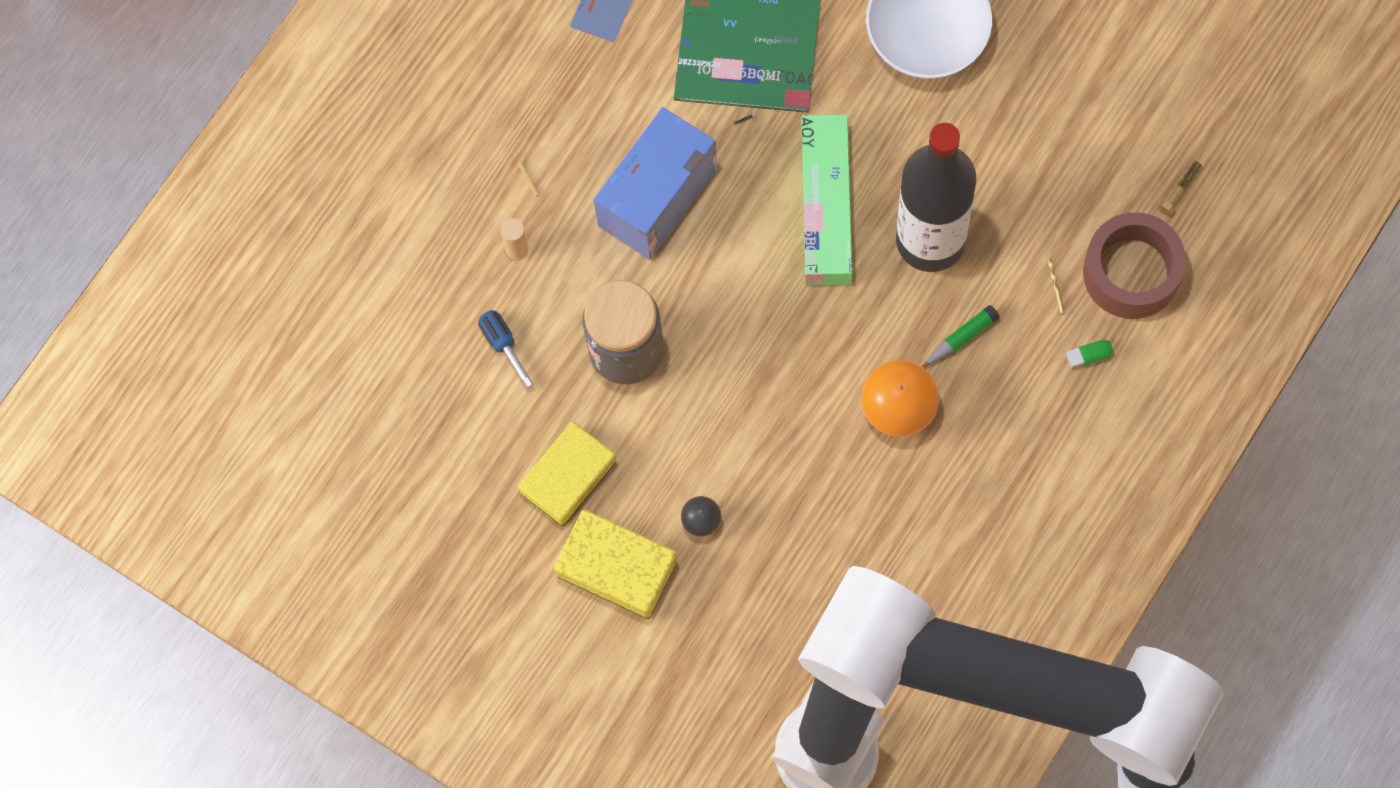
Find the depth of the plug located at (1090,353). Report lengths in feet.
=> 10.4 feet
what is the distance from camera to the sponge located at (567,473) minus the distance to the point at (876,697)
Report lengths in feet.
=> 2.4 feet
How far is the ball located at (701,516) from me, looking through this camera (feet)?
=> 10.1 feet
Is the point at (886,718) at less than 14 feet from the camera?
=> Yes
What is the distance between the camera and the point at (802,47) (feet)?
=> 10.7 feet
